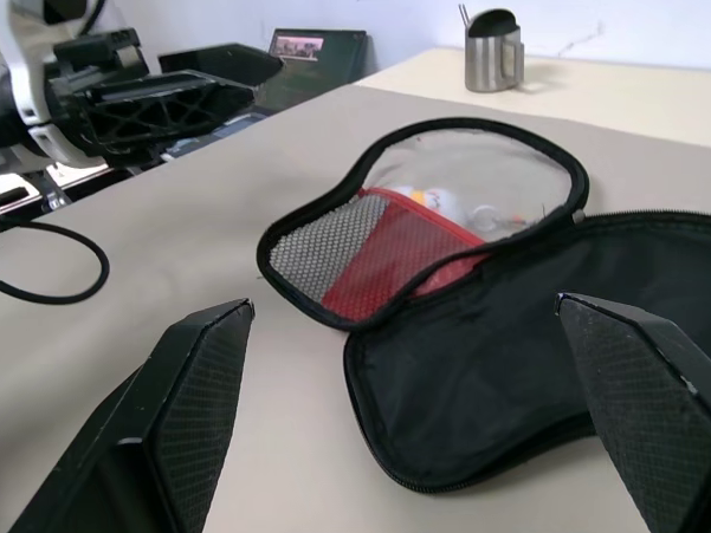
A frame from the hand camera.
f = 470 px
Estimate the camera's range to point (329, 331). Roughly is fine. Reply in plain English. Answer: Point (329, 331) appears at a camera distance of 32cm.
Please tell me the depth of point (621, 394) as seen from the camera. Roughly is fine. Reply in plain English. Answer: By my estimate, point (621, 394) is 8cm from the camera.
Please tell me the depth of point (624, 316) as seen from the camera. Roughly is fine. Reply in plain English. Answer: Seen from the camera, point (624, 316) lies at a depth of 8cm.
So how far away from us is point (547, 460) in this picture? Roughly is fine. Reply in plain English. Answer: Point (547, 460) lies at roughly 22cm from the camera.
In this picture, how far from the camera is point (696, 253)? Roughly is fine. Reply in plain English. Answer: Point (696, 253) appears at a camera distance of 30cm.
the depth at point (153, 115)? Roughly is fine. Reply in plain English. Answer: Point (153, 115) is at a depth of 22cm.
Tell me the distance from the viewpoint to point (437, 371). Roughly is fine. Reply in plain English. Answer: The camera depth at point (437, 371) is 26cm.
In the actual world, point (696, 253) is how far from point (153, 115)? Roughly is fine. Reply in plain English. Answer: The distance of point (696, 253) from point (153, 115) is about 33cm.
